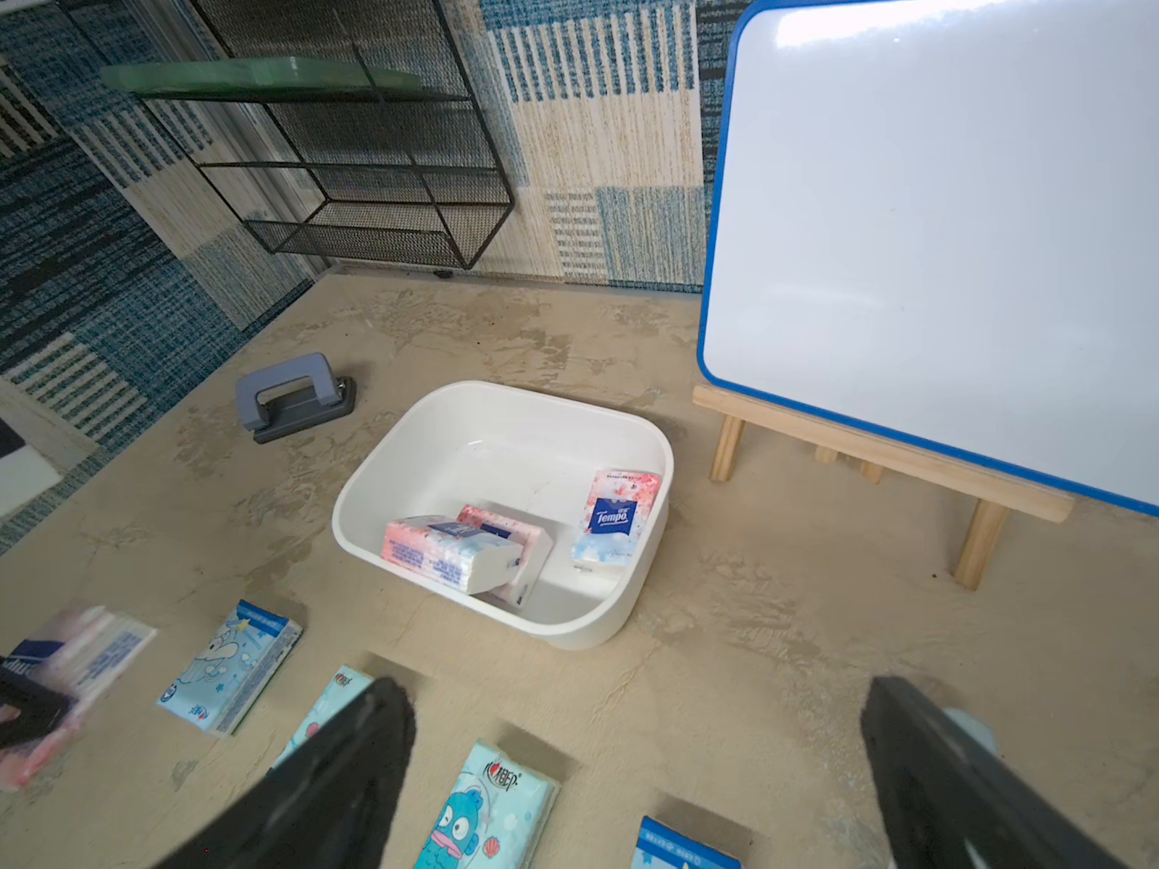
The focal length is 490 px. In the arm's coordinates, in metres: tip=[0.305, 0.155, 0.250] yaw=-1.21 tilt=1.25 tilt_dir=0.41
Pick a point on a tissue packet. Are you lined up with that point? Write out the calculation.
Tissue packet: at (212, 692)
Going straight down, the gripper lands at: (704, 863)
Error right in the image: about -0.328 m
Error up in the image: about 0.083 m
Image right, in the arm's axes = (cos(yaw), sin(yaw)) = (cos(-1.21), sin(-1.21)) = (0.353, -0.936)
Image up, in the arm's axes = (-sin(yaw), cos(yaw)) = (0.936, 0.353)
Move = error right * image right + error up * image up = -0.328 * (0.353, -0.936) + 0.083 * (0.936, 0.353) = (-0.038, 0.336) m
Goal = tip + move = (0.305, 0.155) + (-0.038, 0.336) = (0.267, 0.491) m
Distance to move = sqrt((-0.038)^2 + 0.336^2) = 0.338 m
Lined up (within 0.02 m)? 0.338 >= 0.02, so no
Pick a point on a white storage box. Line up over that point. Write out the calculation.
White storage box: at (507, 450)
Going straight down, the gripper lands at: (704, 863)
Error right in the image: about -0.160 m
Error up in the image: about 0.283 m
Image right, in the arm's axes = (cos(yaw), sin(yaw)) = (cos(-1.21), sin(-1.21)) = (0.353, -0.936)
Image up, in the arm's axes = (-sin(yaw), cos(yaw)) = (0.936, 0.353)
Move = error right * image right + error up * image up = -0.160 * (0.353, -0.936) + 0.283 * (0.936, 0.353) = (0.208, 0.250) m
Goal = tip + move = (0.305, 0.155) + (0.208, 0.250) = (0.513, 0.405) m
Distance to move = sqrt(0.208^2 + 0.250^2) = 0.325 m
Lined up before the move (within 0.02 m)? 0.325 >= 0.02, so no
